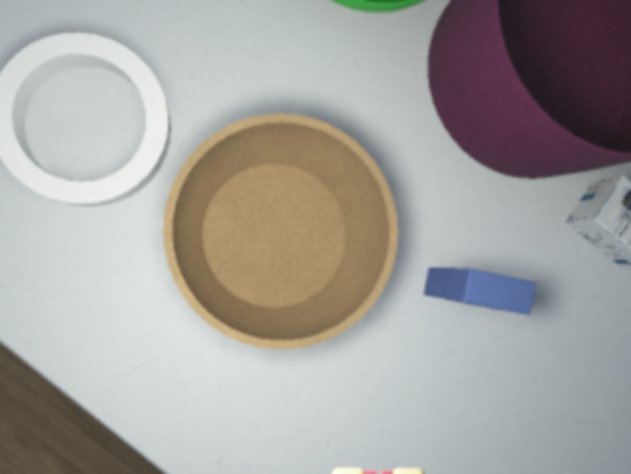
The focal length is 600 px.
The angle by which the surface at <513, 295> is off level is 0°.
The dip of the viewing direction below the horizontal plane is 81°.
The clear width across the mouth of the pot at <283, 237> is 12 cm.
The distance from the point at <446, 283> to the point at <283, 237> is 11 cm.
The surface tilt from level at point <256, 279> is 0°.
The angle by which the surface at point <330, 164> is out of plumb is 19°.
